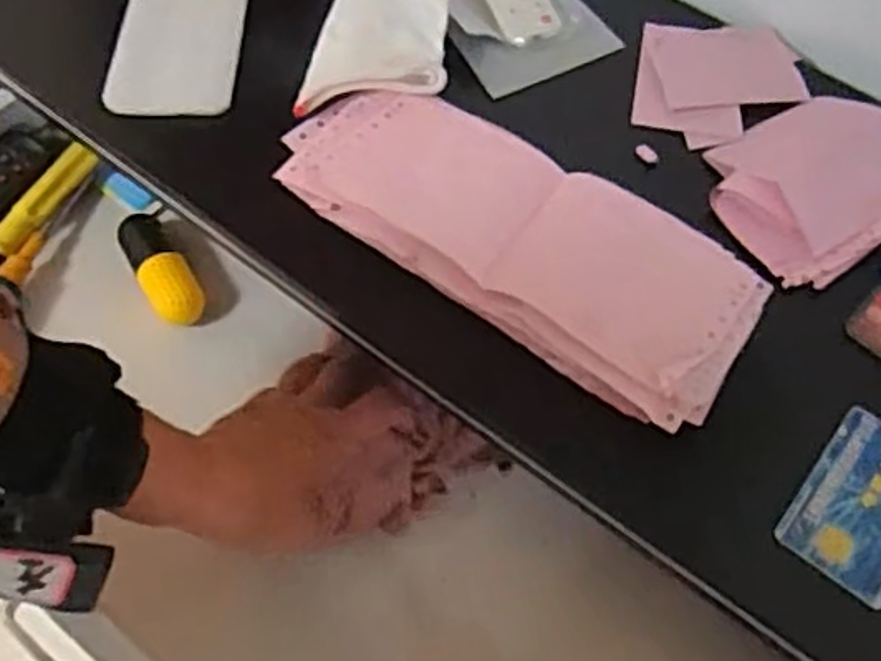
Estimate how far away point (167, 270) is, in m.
0.61
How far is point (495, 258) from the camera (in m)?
0.49
